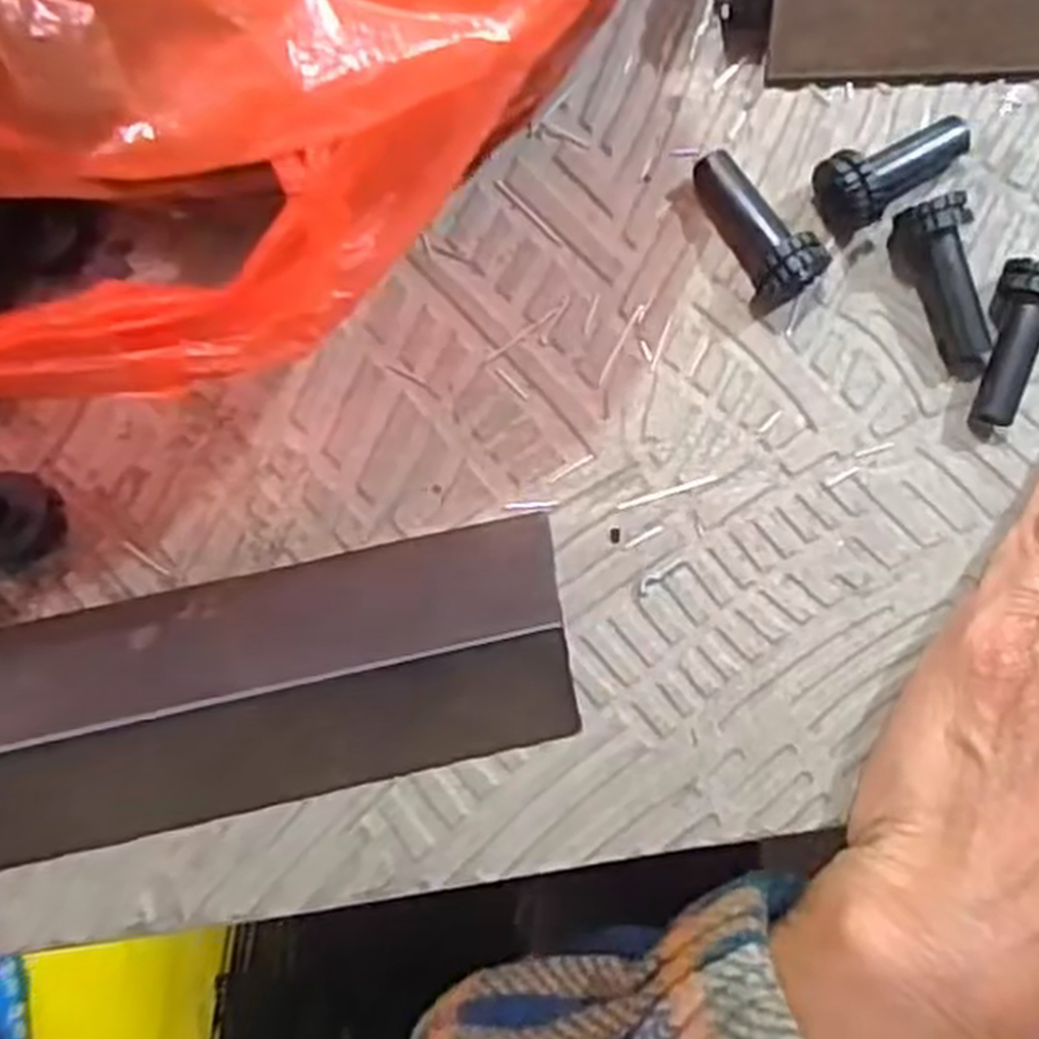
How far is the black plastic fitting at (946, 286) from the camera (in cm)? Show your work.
Opposite edges: (933, 196), (965, 381)
Actual size ≈ 4.4 cm
Size in pixels = √((965 − 933)² + (381 − 196)²) = 188 px
Focal length ≈ 1060 px
Distance = focal length × actual size ÷ size in pixels = 1060 × 4.4 ÷ 188 = 24.8 cm
